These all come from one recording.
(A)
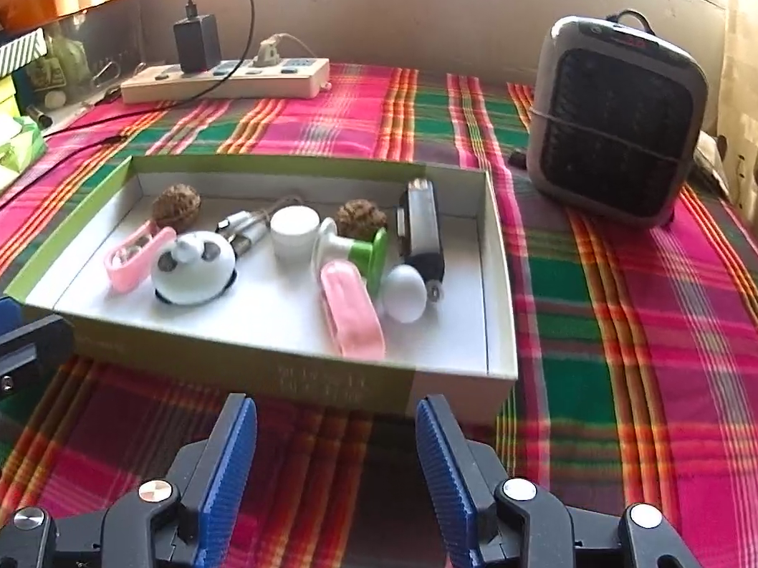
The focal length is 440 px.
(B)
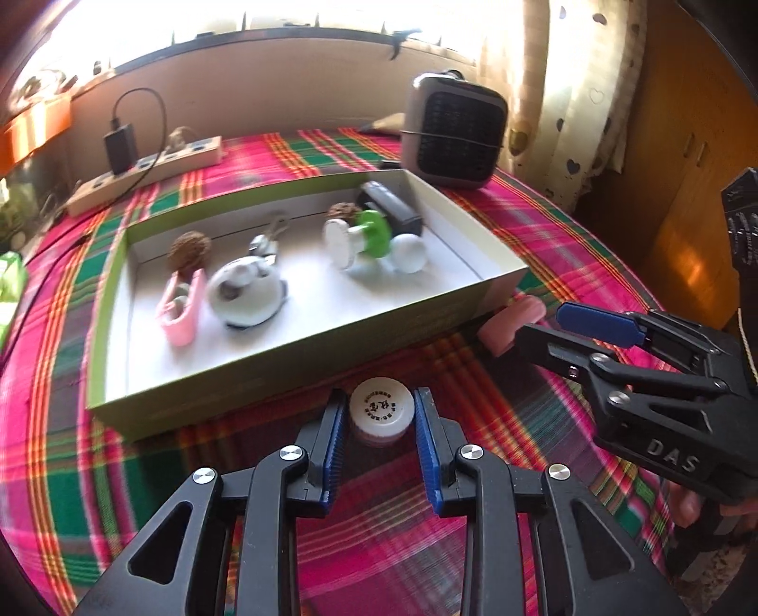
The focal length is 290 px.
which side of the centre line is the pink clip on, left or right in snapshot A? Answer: left
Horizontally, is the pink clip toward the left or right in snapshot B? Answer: left
